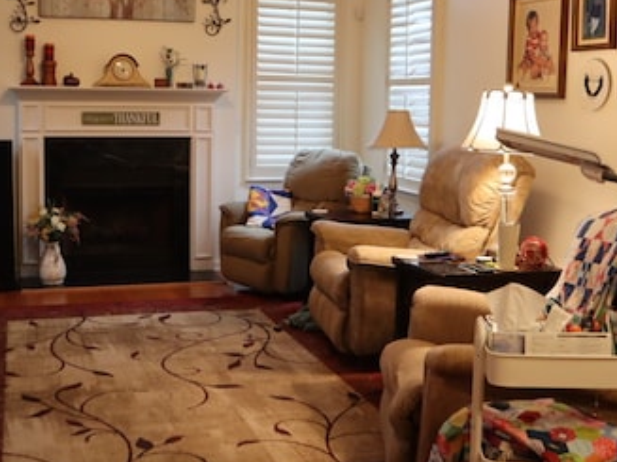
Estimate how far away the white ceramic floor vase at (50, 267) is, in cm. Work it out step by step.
Opposite edges: (52, 241), (52, 286)
Actual size: about 32.6 cm
Apparent size = 286 - 241 = 45 px
Focal length: about 810 px
Distance = focal length * actual size / apparent size = 810 * 32.6 / 45 = 586.8 cm
